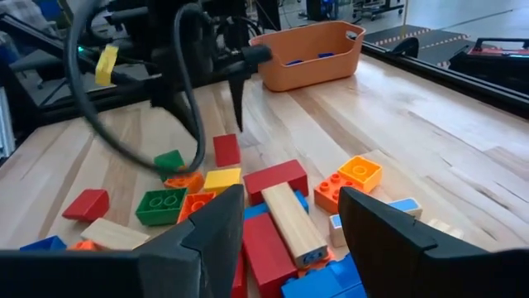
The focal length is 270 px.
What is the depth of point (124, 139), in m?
0.445
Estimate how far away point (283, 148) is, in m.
0.358
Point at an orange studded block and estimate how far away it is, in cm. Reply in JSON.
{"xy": [327, 189], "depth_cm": 25.8}
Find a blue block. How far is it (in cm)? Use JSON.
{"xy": [52, 243], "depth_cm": 24.9}
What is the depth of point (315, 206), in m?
0.268
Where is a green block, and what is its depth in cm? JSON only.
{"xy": [160, 205], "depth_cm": 27.5}
